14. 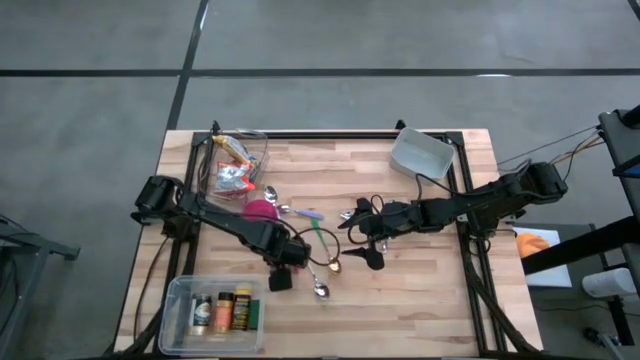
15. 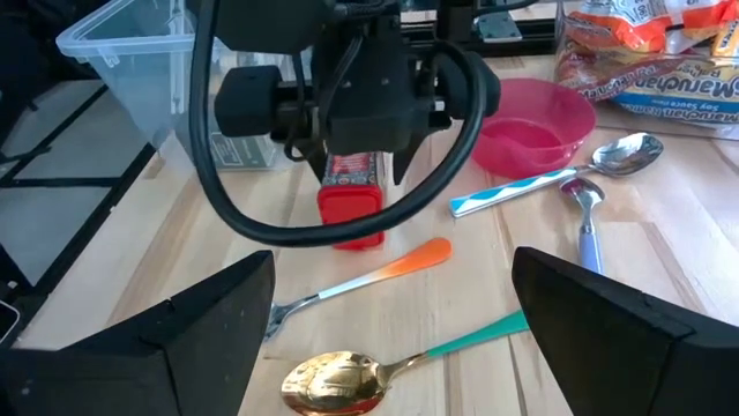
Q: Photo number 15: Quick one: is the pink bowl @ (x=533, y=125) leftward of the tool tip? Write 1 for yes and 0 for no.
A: 0
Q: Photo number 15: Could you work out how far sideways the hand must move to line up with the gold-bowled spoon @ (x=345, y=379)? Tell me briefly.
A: 24 mm left to line up with the gold-bowled spoon @ (x=345, y=379).
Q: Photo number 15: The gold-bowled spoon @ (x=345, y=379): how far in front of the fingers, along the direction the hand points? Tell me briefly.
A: Roughly 77 mm ahead of the tips.
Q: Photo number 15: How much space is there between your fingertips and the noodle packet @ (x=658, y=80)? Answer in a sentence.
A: It measures 396 mm.
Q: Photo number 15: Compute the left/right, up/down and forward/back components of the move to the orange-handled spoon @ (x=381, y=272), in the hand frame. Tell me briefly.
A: Should be 1 mm left, 95 mm down and 160 mm forward.
